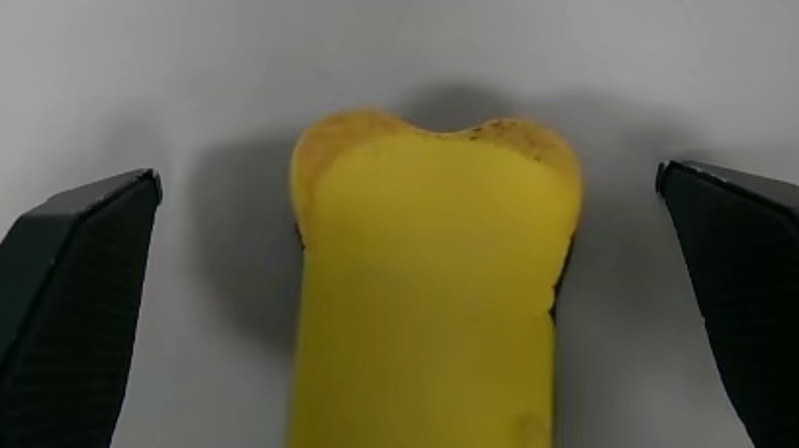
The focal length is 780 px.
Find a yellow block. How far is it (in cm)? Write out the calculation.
Pixel: (435, 235)
Endpoints: (297, 349), (553, 365)
Apparent span = sqrt((553 - 297)^2 + (365 - 349)^2) = 256 px
Actual span: about 2.9 cm
Depth = focal length * actual span / apparent span = 780 * 2.9 / 256 = 8.8 cm
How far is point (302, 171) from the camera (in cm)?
9.5
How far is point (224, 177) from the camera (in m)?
0.11
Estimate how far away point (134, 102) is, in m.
0.12
